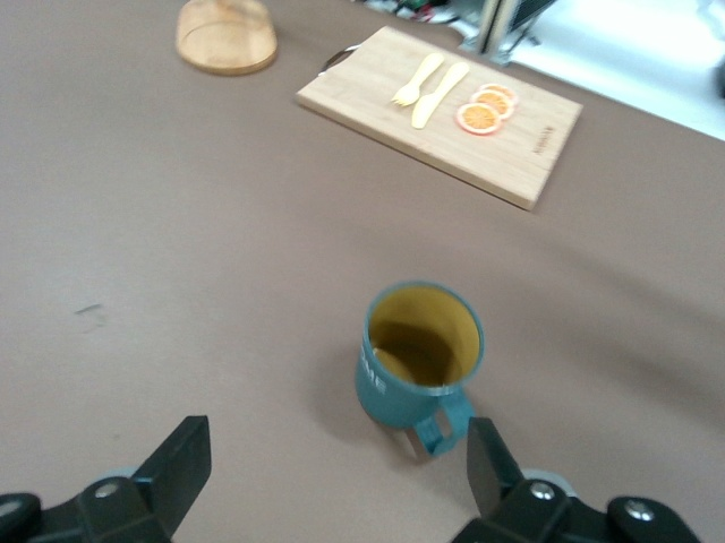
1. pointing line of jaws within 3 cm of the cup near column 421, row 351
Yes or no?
no
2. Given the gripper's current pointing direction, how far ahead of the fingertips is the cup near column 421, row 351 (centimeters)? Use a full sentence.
In the gripper's forward direction, the gap from the tips to the cup near column 421, row 351 measures 21.8 cm.
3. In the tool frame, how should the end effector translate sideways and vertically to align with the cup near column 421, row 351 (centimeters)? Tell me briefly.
It's 5.9 cm right and 2.2 cm down.
